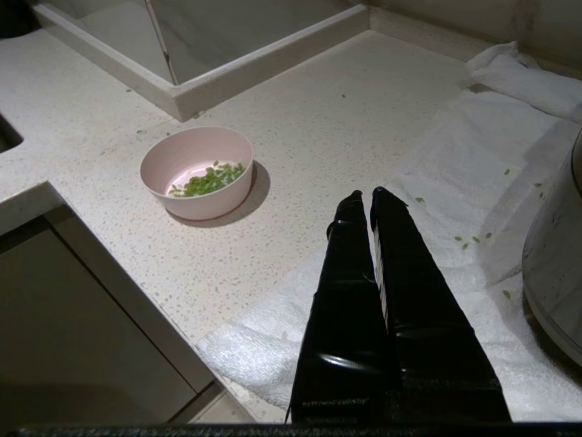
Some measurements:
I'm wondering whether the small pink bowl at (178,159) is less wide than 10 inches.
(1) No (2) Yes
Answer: 2
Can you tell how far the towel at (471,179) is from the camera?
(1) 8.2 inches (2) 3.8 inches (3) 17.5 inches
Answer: 3
